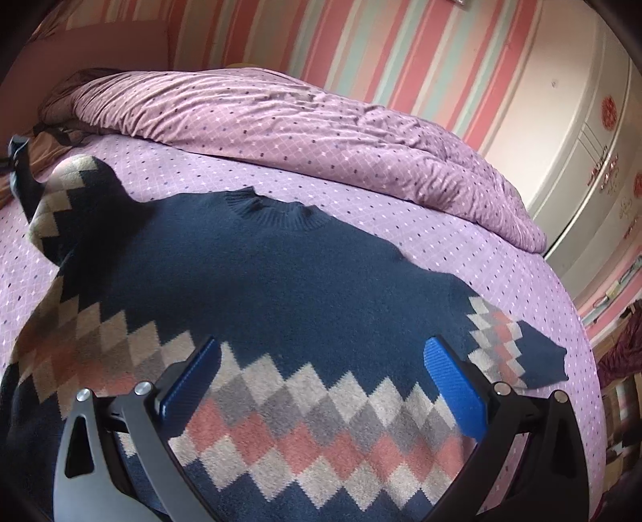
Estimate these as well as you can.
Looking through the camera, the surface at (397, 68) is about 40.0 in away.
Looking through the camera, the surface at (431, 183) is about 22.0 in away.
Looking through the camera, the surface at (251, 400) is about 7.7 in away.
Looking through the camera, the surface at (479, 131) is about 45.9 in away.
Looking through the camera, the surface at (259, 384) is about 8.3 in away.
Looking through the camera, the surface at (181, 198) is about 14.0 in away.
